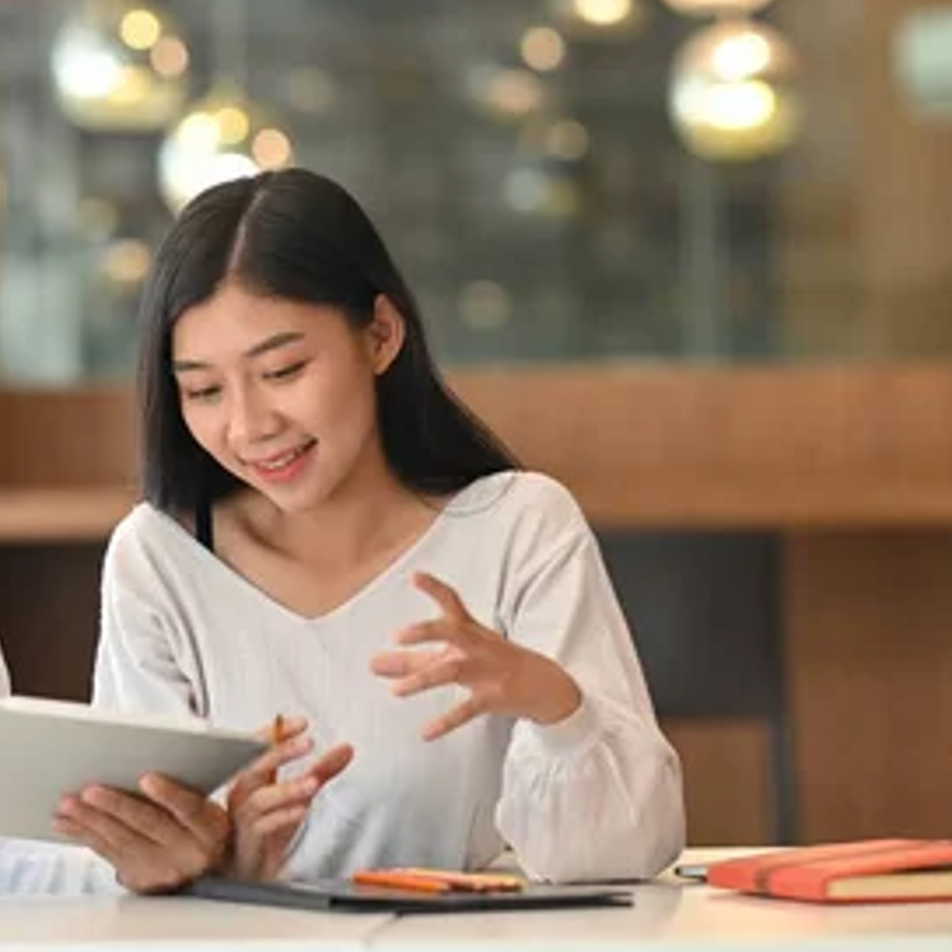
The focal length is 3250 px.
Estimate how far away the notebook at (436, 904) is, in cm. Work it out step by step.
Edge pixels: (187, 893), (632, 901)
Real size ≈ 25.0 cm
Size in the image = sqrt((632 - 187)^2 + (901 - 893)^2) = 445 px
Depth = focal length * real size / size in the image = 3250 * 25.0 / 445 = 182.6 cm
